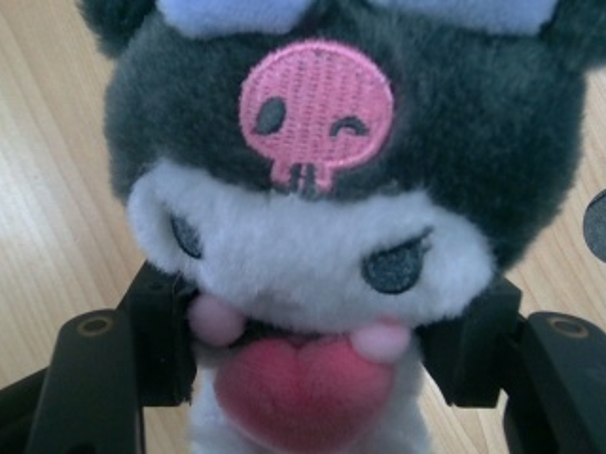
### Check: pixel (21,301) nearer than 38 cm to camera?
yes

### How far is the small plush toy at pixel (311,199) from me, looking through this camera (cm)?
About 6.7 cm from the camera.

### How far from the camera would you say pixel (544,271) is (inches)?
That's 10.2 in.

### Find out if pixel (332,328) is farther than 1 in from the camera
yes

